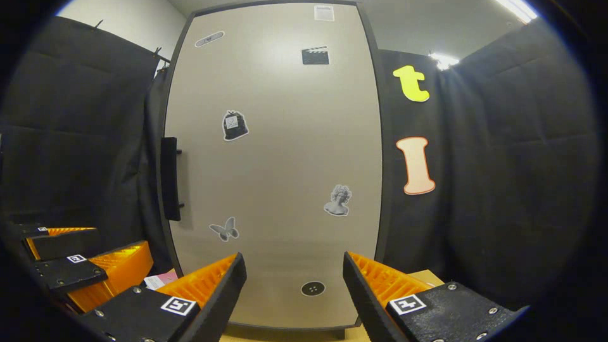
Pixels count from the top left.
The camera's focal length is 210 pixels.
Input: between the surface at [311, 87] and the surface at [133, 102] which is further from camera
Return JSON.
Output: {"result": "surface at [133, 102]"}
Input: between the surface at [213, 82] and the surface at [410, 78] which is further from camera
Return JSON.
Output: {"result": "surface at [410, 78]"}
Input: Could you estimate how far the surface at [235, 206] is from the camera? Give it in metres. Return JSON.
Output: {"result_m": 0.297}
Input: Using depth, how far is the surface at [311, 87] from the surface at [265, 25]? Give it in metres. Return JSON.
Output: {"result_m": 0.186}
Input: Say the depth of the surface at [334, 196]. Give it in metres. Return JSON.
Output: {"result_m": 0.292}
